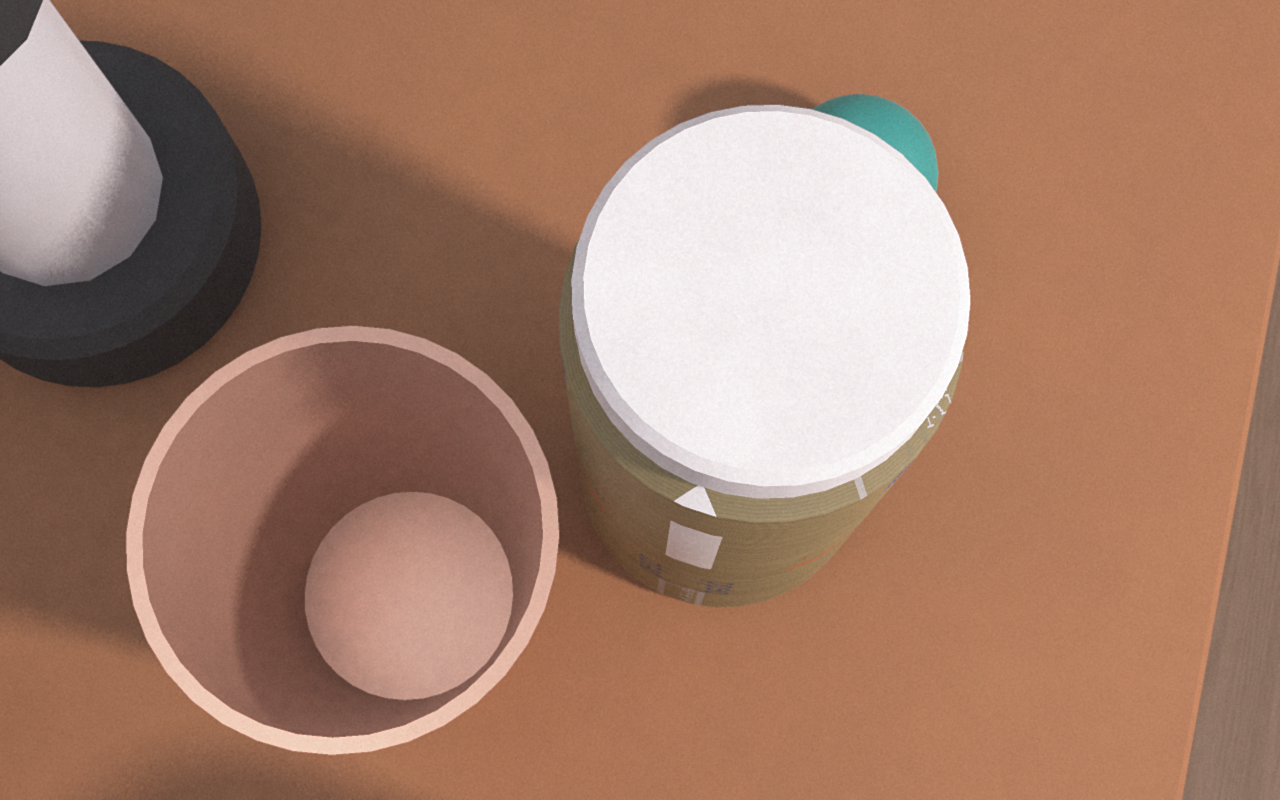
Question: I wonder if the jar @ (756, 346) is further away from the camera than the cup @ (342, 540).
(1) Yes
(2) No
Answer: (2) No

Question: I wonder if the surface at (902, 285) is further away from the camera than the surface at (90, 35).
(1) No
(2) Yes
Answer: (1) No

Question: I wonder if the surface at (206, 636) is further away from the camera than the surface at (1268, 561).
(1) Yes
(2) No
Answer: (2) No

